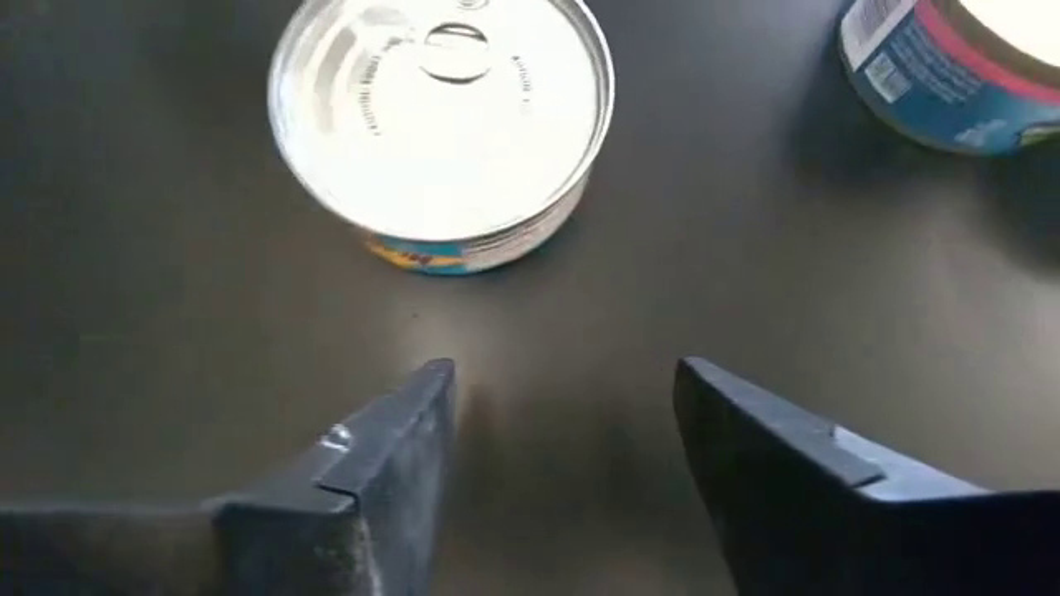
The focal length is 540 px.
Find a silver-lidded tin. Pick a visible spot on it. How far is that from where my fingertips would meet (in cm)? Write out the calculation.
Where the fingertips would meet: at (581, 391), depth ≈ 10.9 cm
Silver-lidded tin: at (443, 96), depth ≈ 12.2 cm
Ahead = object depth - fingertip depth = 12.2 - 10.9 = 1.3 cm
Right of the fingertips ≈ -3.0 cm
Down from the fingertips ≈ -6.4 cm
Straight-line distance = √(ahead² + right² + down²) = √(1.3² + (-3.0)² + (-6.4)²) = 7.2 cm
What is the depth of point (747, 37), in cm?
17.9
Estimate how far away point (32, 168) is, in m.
0.161
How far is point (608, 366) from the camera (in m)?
0.151
